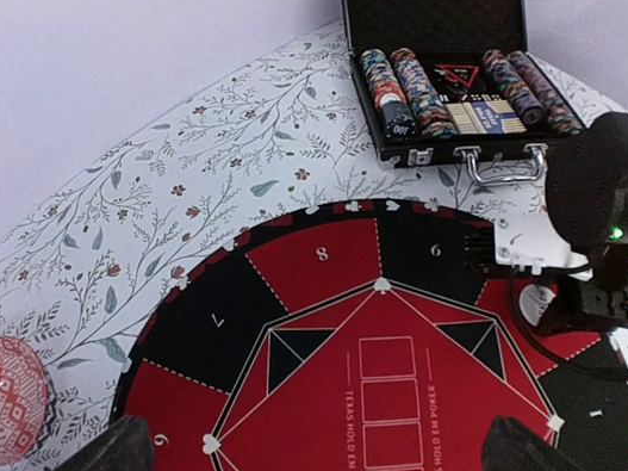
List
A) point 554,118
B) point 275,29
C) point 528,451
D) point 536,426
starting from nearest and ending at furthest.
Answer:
point 528,451, point 536,426, point 554,118, point 275,29

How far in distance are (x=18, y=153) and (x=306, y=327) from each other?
387 millimetres

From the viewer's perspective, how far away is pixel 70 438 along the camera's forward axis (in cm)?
28.7

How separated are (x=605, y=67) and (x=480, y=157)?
39.9cm

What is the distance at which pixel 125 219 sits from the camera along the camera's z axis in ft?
1.383

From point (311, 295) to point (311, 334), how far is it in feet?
0.124

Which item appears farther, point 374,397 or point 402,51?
point 402,51

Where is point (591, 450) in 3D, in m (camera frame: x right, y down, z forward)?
(0.240, 0.185, 0.260)

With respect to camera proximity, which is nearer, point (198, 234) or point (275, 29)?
point (198, 234)

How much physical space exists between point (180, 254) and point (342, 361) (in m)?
0.192

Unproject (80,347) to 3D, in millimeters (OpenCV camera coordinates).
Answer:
(-225, 107, 337)

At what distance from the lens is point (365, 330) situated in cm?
33.9

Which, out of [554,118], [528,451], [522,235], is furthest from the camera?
[554,118]

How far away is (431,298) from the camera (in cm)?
35.4

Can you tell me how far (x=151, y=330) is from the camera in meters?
0.345

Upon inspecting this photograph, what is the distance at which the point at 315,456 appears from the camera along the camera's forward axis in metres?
0.281

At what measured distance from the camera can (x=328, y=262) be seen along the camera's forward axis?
1.242ft

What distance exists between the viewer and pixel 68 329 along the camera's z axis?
0.347 m

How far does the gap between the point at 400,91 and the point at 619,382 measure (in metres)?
0.408

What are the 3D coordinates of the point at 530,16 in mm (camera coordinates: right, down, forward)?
(401, -407, 604)

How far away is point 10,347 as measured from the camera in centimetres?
28.8

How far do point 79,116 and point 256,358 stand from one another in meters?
0.360

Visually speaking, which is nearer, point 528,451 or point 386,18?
point 528,451
